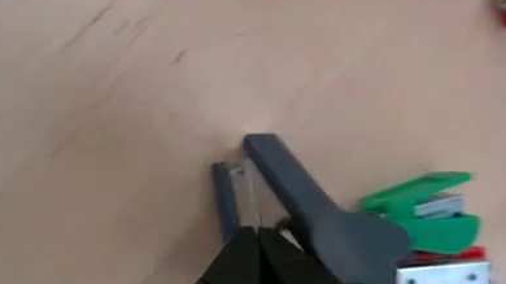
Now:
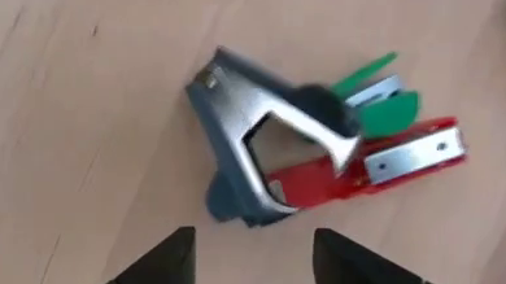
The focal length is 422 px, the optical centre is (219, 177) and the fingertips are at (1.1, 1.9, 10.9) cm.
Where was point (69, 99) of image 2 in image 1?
[125, 125]
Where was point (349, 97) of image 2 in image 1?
[416, 205]
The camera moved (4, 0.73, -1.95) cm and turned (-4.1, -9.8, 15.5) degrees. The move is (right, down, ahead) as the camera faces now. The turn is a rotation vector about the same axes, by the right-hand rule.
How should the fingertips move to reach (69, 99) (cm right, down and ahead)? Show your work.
In image 1: (125, 125)
Lens distortion: small
With the camera's turn undone = (125, 125) rotated by (4.1, 9.8, -15.5) degrees = (183, 113)
Disparity in x = 183 - 69 = 114 px
Pixels from centre = 183 - 219 = -36 px
Depth = (focal length * move right - pixels from centre * move ahead) / disparity = (422 * 4 - (-36) * (-1.95)) / 114 = (1688 - 70.2) / 114 = 1617.8 / 114 = 14.2 cm
Right of the camera = (x - centre x) * depth / focal length = (69 - 219) * 14.2 / 422 = -5.0 cm
Down from the camera = (y - centre y) * depth / focal length = (99 - 177) * 14.2 / 422 = -2.6 cm
From the fingertips = (right, down, depth) - fingertips = (-5.0, -2.6, 14.2) - (1.1, 1.9, 10.9) = (-6.1, -4.5, 3.3) cm
Between the fingers? no
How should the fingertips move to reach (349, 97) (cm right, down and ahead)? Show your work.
In image 1: (416, 205)
Lens distortion: small
With the camera's turn undone = (416, 205) rotated by (4.1, 9.8, -15.5) degrees = (508, 107)
Disparity in x = 508 - 349 = 159 px
Pixels from centre = 508 - 219 = 289 px
Depth = (focal length * move right - pixels from centre * move ahead) / disparity = (422 * 4 - 289 * (-1.95)) / 159 = (1688 - (-563.55)) / 159 = 2251.55 / 159 = 14.2 cm
Right of the camera = (x - centre x) * depth / focal length = (349 - 219) * 14.2 / 422 = 4.4 cm
Down from the camera = (y - centre y) * depth / focal length = (97 - 177) * 14.2 / 422 = -2.7 cm
From the fingertips = (right, down, depth) - fingertips = (4.4, -2.7, 14.2) - (1.1, 1.9, 10.9) = (3.3, -4.6, 3.3) cm
Between the fingers? no
